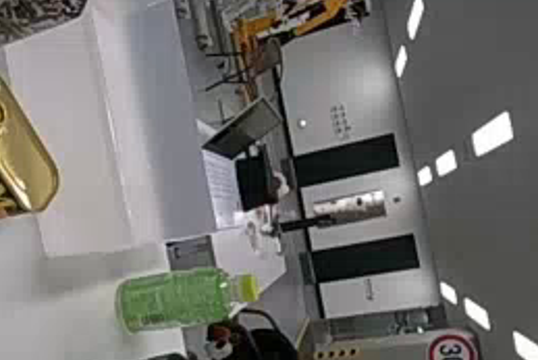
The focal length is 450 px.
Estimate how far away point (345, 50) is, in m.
7.324
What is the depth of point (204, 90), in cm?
423.2
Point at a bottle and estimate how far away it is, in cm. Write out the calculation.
Position in the image: (187, 298)
Opposite edges: (116, 307), (259, 289)
Apparent size = sqrt((259 - 116)**2 + (307 - 289)**2) = 144 px
True size ~ 16.0 cm
Distance from the camera = focal length * true size / apparent size = 450 * 16.0 / 144 = 50.0 cm
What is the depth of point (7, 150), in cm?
31.2
